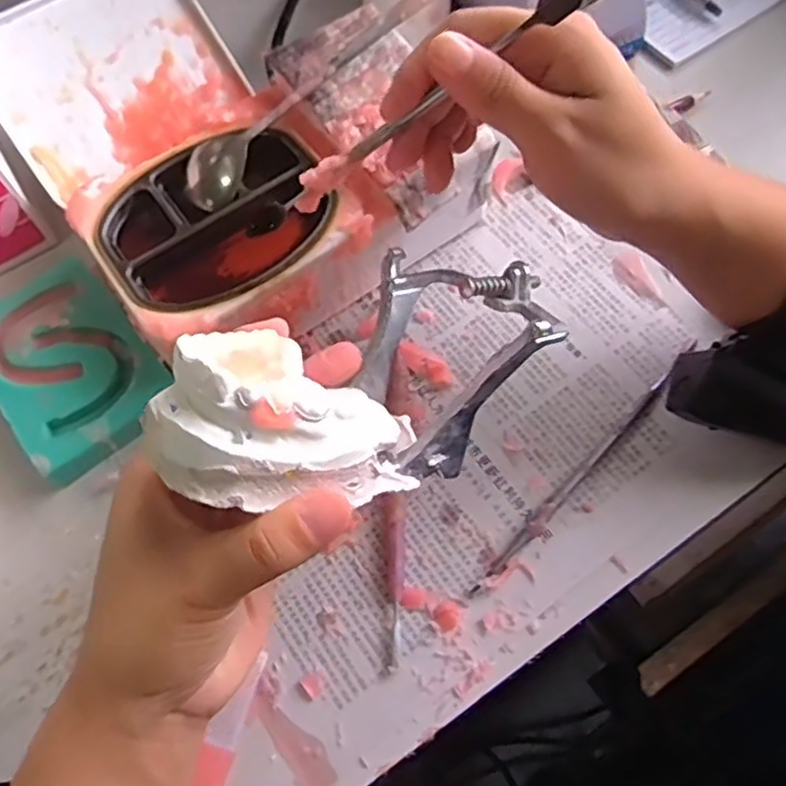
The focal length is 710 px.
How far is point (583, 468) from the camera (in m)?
0.331
